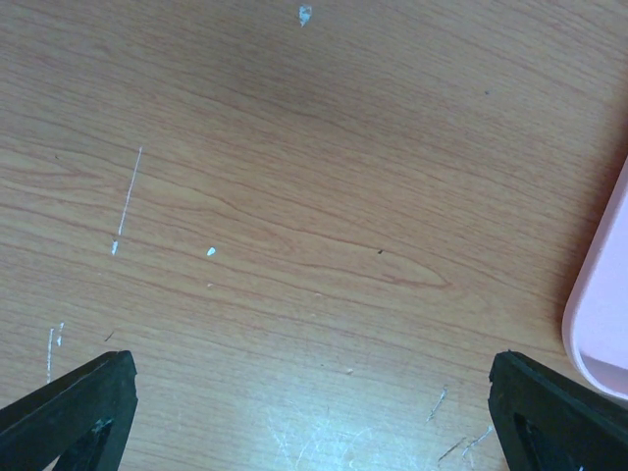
the depth at pixel (306, 181)? Report lengths in metres.
Roughly 0.166 m
Pixel (180, 204) — depth? Report lengths in metres.
Roughly 0.162 m
Please tell me the depth of pixel (178, 398) as seen from the camera. Report lengths in metres.
Roughly 0.171 m
Now find how far pixel (180, 204) is from pixel (26, 256). Report lengths in metres.
Roughly 0.067 m
